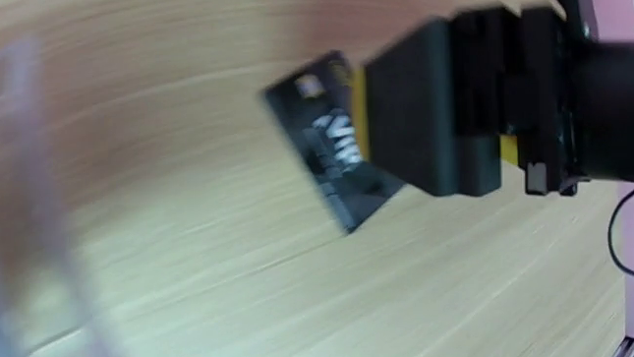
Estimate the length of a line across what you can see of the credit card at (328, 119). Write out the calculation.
Real span ≈ 8.4 cm
Edges: (299, 70), (380, 207)
Span in the image = sqrt((380 - 299)^2 + (207 - 70)^2) = 159 px
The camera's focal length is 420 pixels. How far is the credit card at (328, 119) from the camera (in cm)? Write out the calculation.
Distance = focal length * real span / span in the image = 420 * 8.4 / 159 = 22.2 cm
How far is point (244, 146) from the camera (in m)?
0.182
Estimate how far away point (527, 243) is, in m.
0.310
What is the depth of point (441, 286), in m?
0.255
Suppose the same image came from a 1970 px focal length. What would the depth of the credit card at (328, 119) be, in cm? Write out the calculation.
Distance = focal length * real span / span in the image = 1970 * 8.4 / 159 = 104.1 cm
